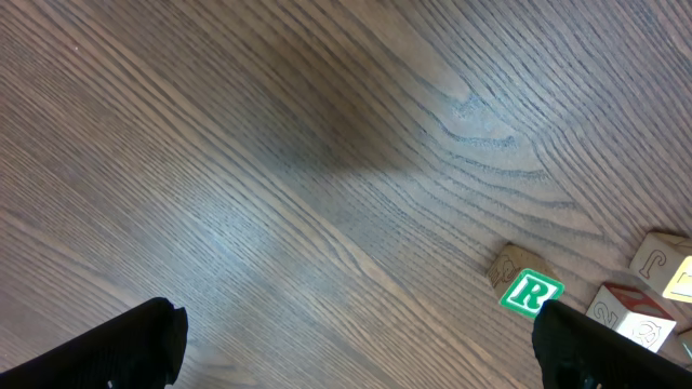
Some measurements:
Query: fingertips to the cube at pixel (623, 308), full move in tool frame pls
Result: right: 7.0 in, down: 3.6 in, forward: 3.8 in
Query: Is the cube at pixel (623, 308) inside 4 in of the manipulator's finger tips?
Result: no
